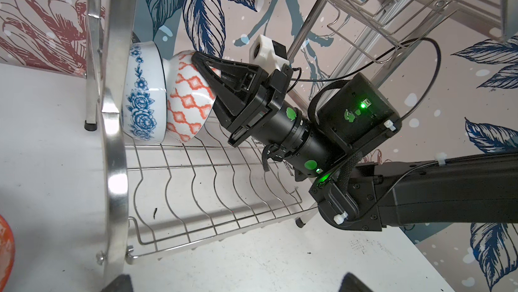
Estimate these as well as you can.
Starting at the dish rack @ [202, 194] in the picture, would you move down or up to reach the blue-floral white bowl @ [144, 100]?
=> up
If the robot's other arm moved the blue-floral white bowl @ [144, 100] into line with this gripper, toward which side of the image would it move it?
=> right
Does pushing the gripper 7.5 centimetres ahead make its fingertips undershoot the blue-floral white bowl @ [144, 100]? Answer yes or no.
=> Yes
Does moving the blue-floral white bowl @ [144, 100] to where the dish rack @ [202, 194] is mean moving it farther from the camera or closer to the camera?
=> farther
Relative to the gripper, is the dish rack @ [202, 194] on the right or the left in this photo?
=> left
